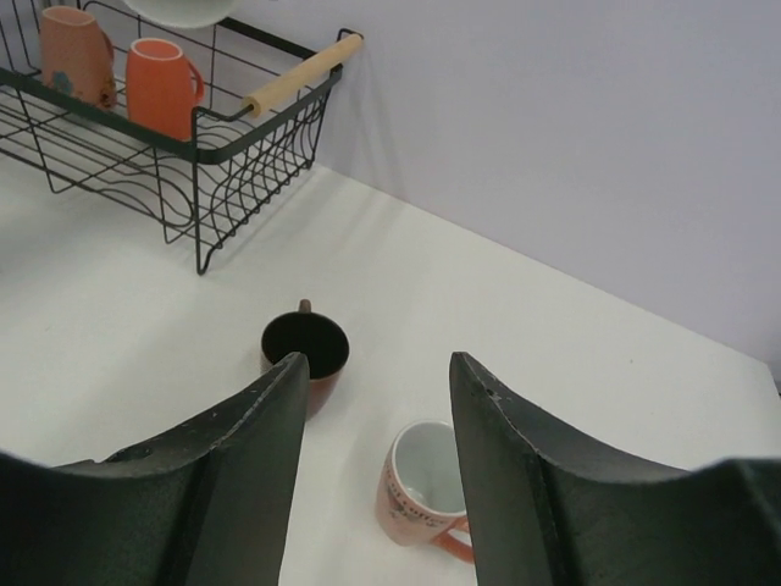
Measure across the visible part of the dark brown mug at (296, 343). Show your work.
True size ≈ 7.1 cm
Endpoints: (274, 320), (335, 385)
Size in pixels = √((335 − 274)² + (385 − 320)²) = 89 px
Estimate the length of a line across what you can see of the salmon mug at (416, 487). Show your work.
True size ≈ 8.3 cm
Endpoints: (407, 426), (425, 542)
Size in pixels = √((425 − 407)² + (542 − 426)²) = 117 px
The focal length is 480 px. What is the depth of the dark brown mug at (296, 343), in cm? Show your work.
Depth = focal length × true size ÷ size in pixels = 480 × 7.1 ÷ 89 = 38.3 cm
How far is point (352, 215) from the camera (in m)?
0.65
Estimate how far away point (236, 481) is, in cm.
7.6
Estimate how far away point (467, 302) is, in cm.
58.0
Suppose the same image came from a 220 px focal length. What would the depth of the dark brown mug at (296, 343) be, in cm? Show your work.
Depth = focal length × true size ÷ size in pixels = 220 × 7.1 ÷ 89 = 17.6 cm
